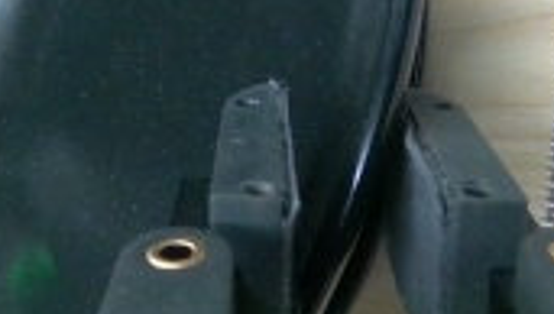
Tell me the distance between the camera and the point at <11, 118>. Give it in cm. Round it. Number only. Answer: 23
If I'm looking through this camera, how far away is the point at <289, 59>, in cm? Round it. Number only. Answer: 14
At what distance from the camera does the point at <238, 212> appear, in cm? Round it. Number only. Answer: 7
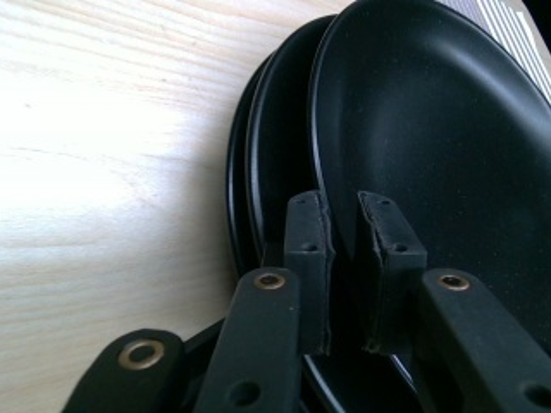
Tell me the distance between the camera and the point at <479, 16>. Give it in cm. Round it. Number only. Answer: 40
If I'm looking through this camera, how far away is the point at <486, 21>, in cm? Round it. Number only. Answer: 41
At what distance from the camera does the point at <105, 226> appear, in cm? Round it. Number only. Answer: 12
